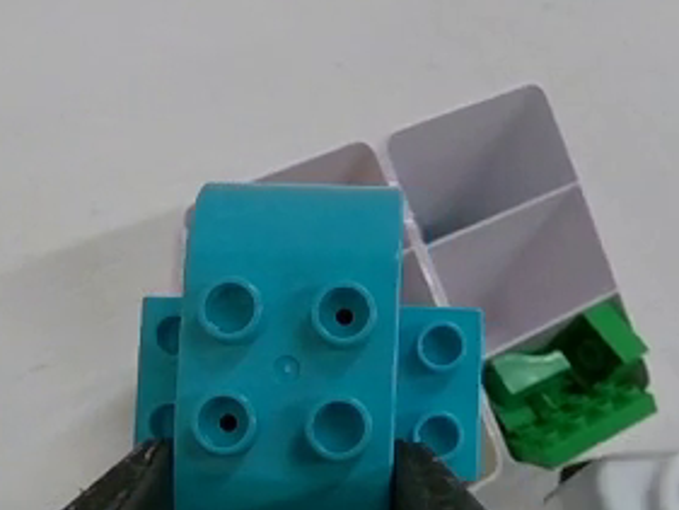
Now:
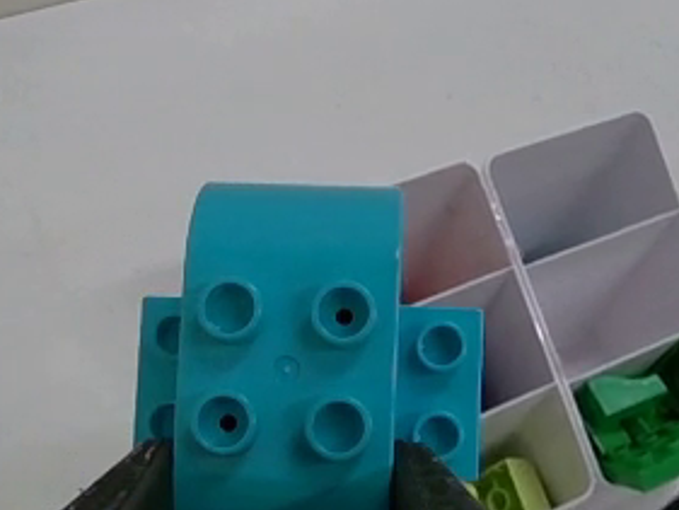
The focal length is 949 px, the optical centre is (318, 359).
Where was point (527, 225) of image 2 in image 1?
[424, 202]
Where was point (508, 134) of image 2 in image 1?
[402, 103]
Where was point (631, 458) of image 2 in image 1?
[537, 435]
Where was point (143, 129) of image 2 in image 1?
[21, 106]
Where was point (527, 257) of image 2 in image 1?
[427, 236]
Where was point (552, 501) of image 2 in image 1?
hidden
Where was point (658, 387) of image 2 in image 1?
[561, 364]
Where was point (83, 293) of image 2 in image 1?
out of view
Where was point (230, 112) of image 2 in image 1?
[114, 86]
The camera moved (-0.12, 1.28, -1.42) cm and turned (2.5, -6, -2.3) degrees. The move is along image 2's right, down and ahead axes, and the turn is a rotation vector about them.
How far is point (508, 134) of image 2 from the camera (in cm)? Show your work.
Same point in image 1: (402, 103)
Lens distortion: small
With the camera's turn undone = (402, 103) rotated by (-2.5, 6, 2.3) degrees = (512, 149)
Parallax in y = 149 - 134 = 15 px
Pixels from centre = 149 - 359 = -210 px
Depth = (focal length × move down - pixels from centre × move ahead) / parallax = (949 × 1.28 - (-210) × (-1.42)) / 15 = (1214.72 - 298.2) / 15 = 916.52 / 15 = 61.1 cm
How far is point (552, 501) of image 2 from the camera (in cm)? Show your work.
Same point in image 1: hidden, so can't triangulate
Depth by eye ≈ 45.1 cm
